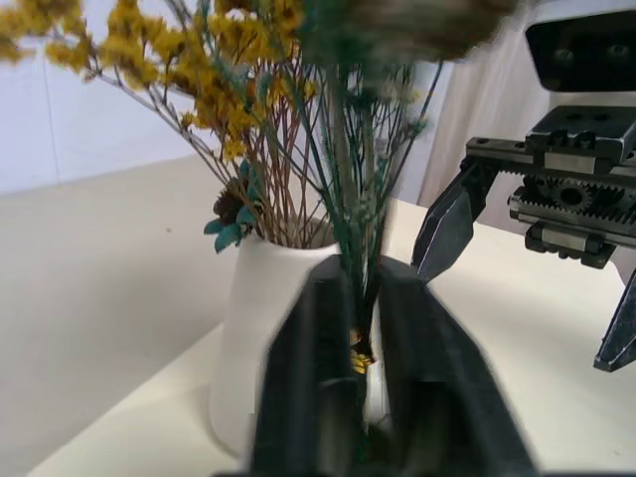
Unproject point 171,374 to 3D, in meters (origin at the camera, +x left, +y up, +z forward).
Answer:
(0.109, -0.099, 0.288)

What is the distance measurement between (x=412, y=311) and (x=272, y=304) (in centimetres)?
13.1

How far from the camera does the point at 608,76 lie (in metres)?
0.150

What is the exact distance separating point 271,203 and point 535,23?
0.415 feet

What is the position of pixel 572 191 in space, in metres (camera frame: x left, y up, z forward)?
(-0.110, 0.022, 0.168)

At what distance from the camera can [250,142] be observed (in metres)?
0.147

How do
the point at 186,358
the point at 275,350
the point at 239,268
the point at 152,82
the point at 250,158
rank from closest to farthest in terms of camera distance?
1. the point at 275,350
2. the point at 152,82
3. the point at 250,158
4. the point at 239,268
5. the point at 186,358

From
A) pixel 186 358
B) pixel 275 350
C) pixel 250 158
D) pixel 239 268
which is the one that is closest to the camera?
pixel 275 350

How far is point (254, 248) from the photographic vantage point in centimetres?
19.3

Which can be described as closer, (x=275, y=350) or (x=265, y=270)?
(x=275, y=350)

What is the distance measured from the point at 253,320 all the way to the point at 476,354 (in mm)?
150

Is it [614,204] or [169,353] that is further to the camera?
[169,353]

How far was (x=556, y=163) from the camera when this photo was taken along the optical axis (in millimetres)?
161

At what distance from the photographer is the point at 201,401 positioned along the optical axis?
0.881ft

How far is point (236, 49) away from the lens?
0.122 metres

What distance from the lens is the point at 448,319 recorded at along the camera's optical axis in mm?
74

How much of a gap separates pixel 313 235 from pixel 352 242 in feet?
0.378

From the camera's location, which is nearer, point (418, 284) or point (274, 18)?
point (418, 284)

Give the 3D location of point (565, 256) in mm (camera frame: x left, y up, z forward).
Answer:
(-114, -7, 179)

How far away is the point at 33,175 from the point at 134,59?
21.98 inches

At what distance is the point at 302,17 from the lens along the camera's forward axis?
0.086 m

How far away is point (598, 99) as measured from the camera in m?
0.159

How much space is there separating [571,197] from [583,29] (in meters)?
0.067
